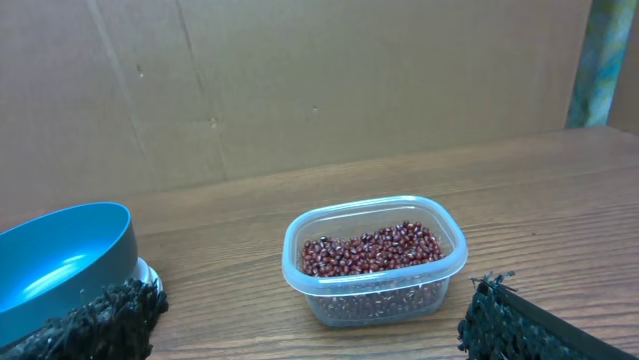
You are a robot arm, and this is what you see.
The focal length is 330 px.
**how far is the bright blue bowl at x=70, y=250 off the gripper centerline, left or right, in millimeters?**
left: 290 millimeters

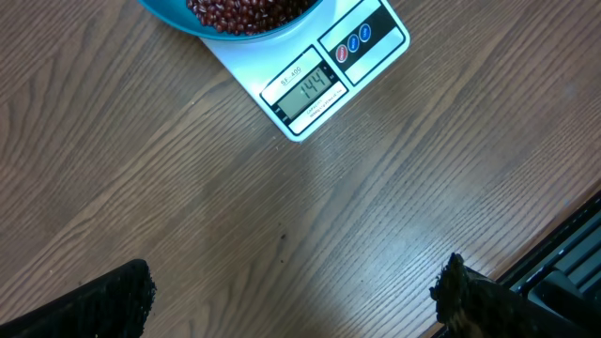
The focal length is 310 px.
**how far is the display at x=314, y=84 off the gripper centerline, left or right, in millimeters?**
right: 12 millimeters

